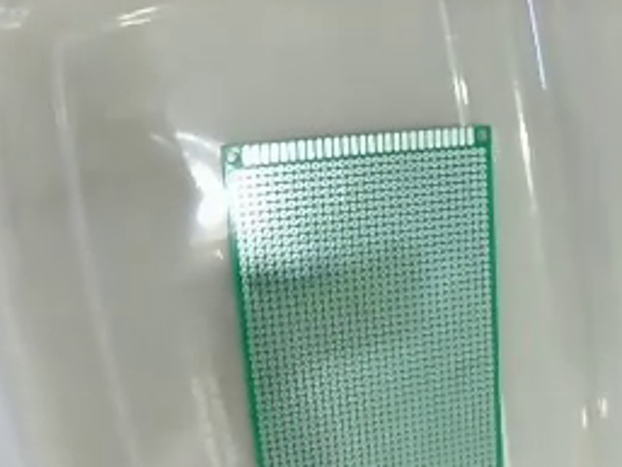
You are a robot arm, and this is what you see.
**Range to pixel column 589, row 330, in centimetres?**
28.4 cm

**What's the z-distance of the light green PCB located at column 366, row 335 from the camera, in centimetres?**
26.5 cm

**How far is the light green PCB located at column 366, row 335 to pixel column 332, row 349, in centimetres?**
1.1 cm

